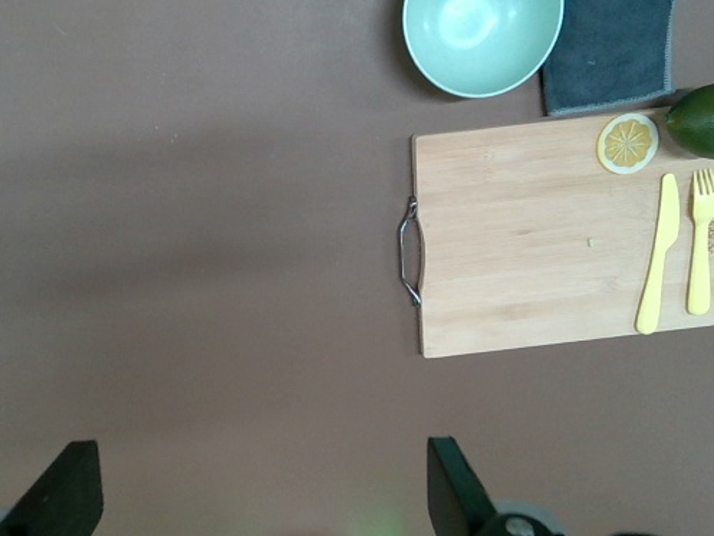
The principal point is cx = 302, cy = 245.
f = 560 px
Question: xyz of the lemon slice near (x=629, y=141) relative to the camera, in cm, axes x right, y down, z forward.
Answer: 31.3, -9.9, 52.7

